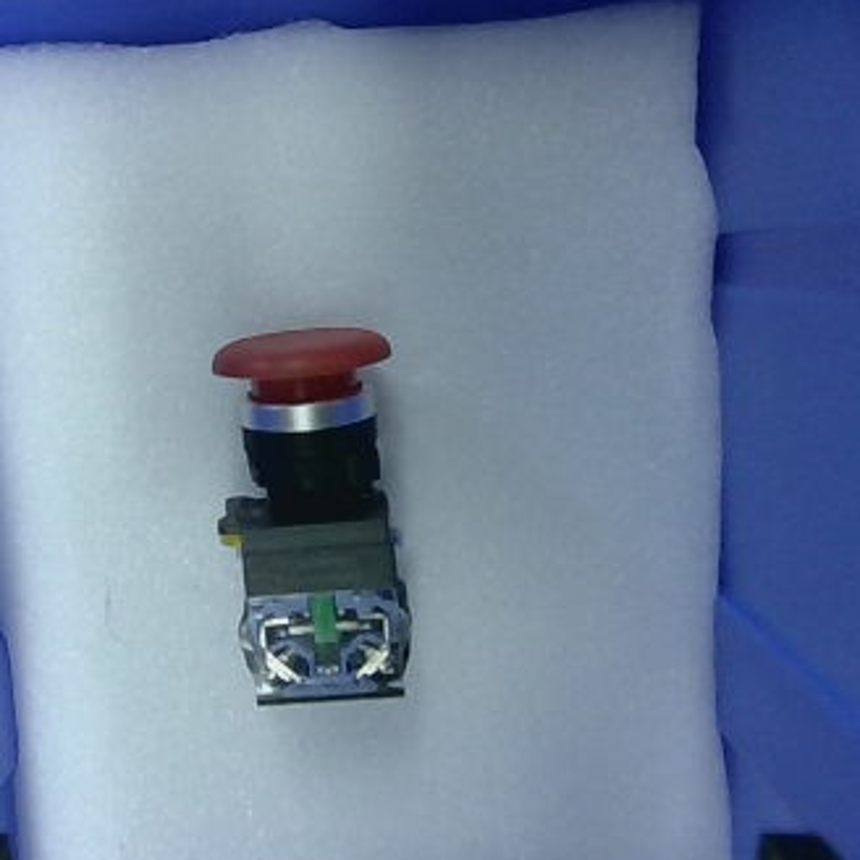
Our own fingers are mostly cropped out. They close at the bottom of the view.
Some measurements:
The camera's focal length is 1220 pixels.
I'm teleoperating. How do I nudge the gripper in its own frame to get to the white foam at (557, 313)?
A) right 1.7 inches, up 2.7 inches, forward 4.8 inches
B) left 1.7 inches, up 2.7 inches, forward 4.8 inches
C) left 1.7 inches, down 2.7 inches, forward 4.8 inches
D) right 1.7 inches, down 2.7 inches, forward 4.8 inches
A
